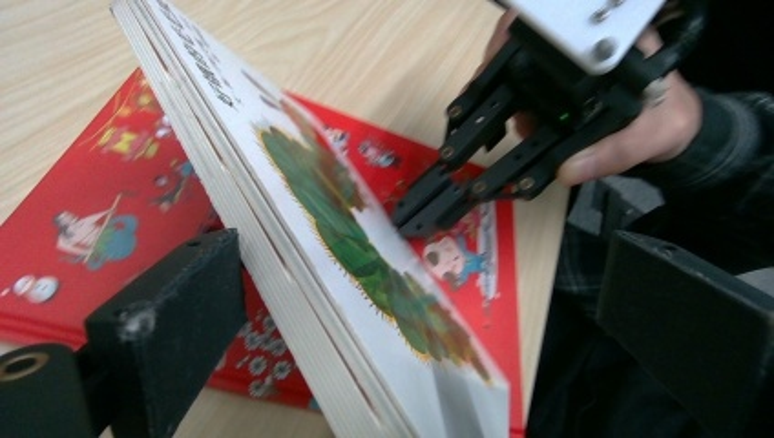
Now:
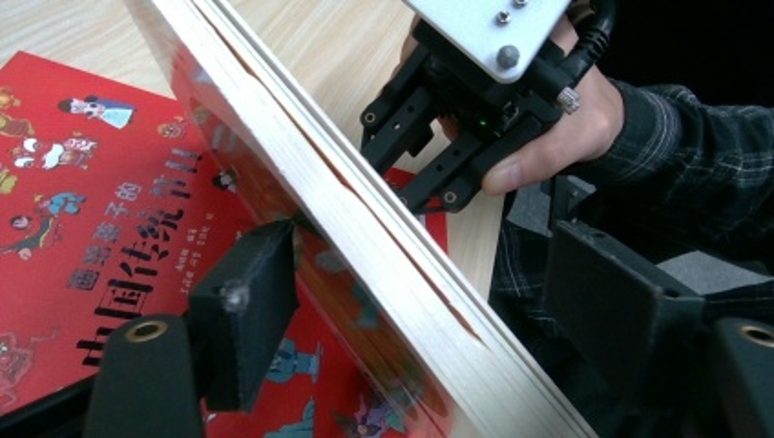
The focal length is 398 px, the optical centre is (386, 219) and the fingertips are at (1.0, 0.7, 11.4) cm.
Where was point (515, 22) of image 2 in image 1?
[612, 18]
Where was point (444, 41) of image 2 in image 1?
[537, 37]
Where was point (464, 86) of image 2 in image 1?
[550, 81]
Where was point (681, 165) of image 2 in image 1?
[757, 174]
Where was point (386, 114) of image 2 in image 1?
[470, 107]
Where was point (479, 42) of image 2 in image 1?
[576, 36]
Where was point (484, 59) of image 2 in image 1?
[580, 51]
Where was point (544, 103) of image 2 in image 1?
[626, 98]
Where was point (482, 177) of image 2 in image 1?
[559, 167]
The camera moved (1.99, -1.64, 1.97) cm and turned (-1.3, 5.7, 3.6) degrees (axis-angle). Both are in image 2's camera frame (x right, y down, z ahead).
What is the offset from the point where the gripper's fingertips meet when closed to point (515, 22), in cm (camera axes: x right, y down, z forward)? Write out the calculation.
In image 1: (612, 18)
Lens distortion: small
Corrected for the turn = (612, 18) rotated by (1.3, -5.7, -3.6) degrees = (552, 4)
Disparity in x = 552 - 515 = 37 px
Pixels from centre = 552 - 386 = 166 px
Depth = (focal length × move right - pixels from centre × move ahead) / disparity = (398 × 1.99 - 166 × 1.97) / 37 = (792.02 - 327.02) / 37 = 465 / 37 = 12.6 cm
Right of the camera = (x - centre x) × depth / focal length = (515 - 386) × 12.6 / 398 = 4.1 cm
Down from the camera = (y - centre y) × depth / focal length = (22 - 219) × 12.6 / 398 = -6.2 cm
From the fingertips = (right, down, depth) - fingertips = (4.1, -6.2, 12.6) - (1.0, 0.7, 11.4) = (3.1, -6.9, 1.2) cm
Would closing now pinch that exact spot? no
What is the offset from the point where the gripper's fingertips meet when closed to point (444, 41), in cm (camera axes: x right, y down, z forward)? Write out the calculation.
In image 1: (537, 37)
Lens distortion: small
Corrected for the turn = (537, 37) rotated by (1.3, -5.7, -3.6) degrees = (483, 24)
Disparity in x = 483 - 444 = 39 px
Pixels from centre = 483 - 386 = 97 px
Depth = (focal length × move right - pixels from centre × move ahead) / disparity = (398 × 1.99 - 97 × 1.97) / 39 = (792.02 - 191.09) / 39 = 600.93 / 39 = 15.4 cm
Right of the camera = (x - centre x) × depth / focal length = (444 - 386) × 15.4 / 398 = 2.2 cm
Down from the camera = (y - centre y) × depth / focal length = (41 - 219) × 15.4 / 398 = -6.9 cm
From the fingertips = (right, down, depth) - fingertips = (2.2, -6.9, 15.4) - (1.0, 0.7, 11.4) = (1.2, -7.6, 4.0) cm
Would closing now pinch that exact spot? no
